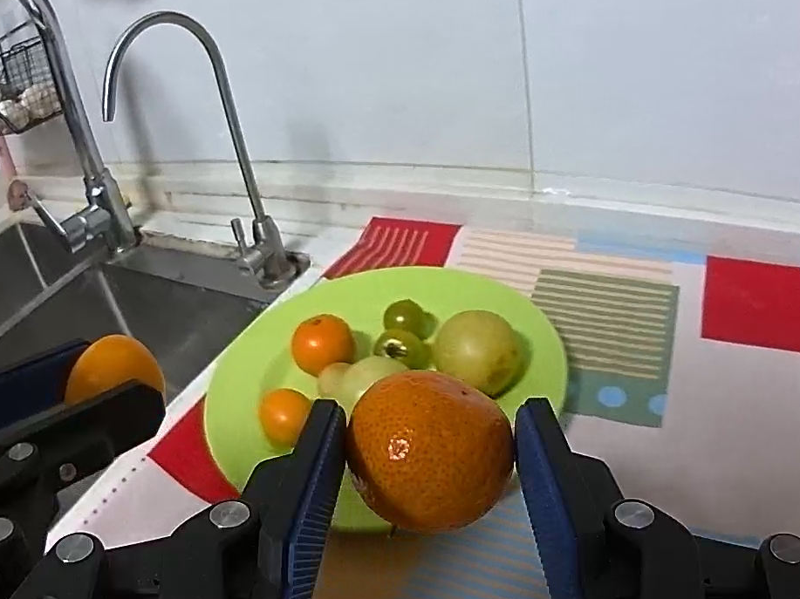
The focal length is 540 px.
The side of the image the orange fruit seen at (429, 445) must move toward to reach the green plate seen at (255, 366) is the left.
If the robot picked up the tap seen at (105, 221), it would carry it to the orange fruit seen at (429, 445) by moving it to the right in the frame.
In terms of distance from the viewer, the tap is, compared with the green plate seen at (255, 366), farther.
the depth move for the orange fruit seen at (429, 445) to reach the tap, relative to the camera, is farther
Sliding the tap over to the orange fruit seen at (429, 445) would move it in the image in this vertical direction: down.
For the tap versus the green plate seen at (255, 366) in the camera frame, the vertical direction is up.
